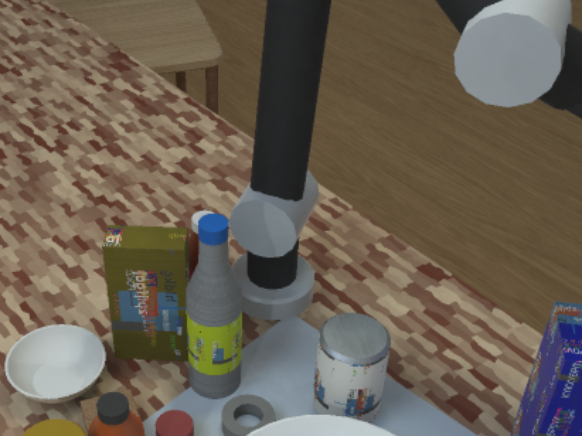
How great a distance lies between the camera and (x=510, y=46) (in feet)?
2.331

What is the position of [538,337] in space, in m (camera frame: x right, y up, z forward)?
(0.295, -0.145, 1.074)

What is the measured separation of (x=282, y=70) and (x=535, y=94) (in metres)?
0.259

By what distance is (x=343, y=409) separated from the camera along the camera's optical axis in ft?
3.031

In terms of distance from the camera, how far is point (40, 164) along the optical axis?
1.316 m

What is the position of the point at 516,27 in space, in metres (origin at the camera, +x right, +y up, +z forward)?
(0.173, 0.147, 0.701)

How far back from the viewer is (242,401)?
0.942m

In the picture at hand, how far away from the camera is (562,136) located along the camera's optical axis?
2575mm

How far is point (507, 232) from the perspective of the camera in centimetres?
221.0

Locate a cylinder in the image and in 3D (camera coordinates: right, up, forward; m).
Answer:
(174, 433), at (-0.121, -0.226, 0.886)

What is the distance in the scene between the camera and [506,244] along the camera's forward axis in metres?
2.175

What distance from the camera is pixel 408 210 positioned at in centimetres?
226.6

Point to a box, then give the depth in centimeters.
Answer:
(579, 399), 80.4 centimeters
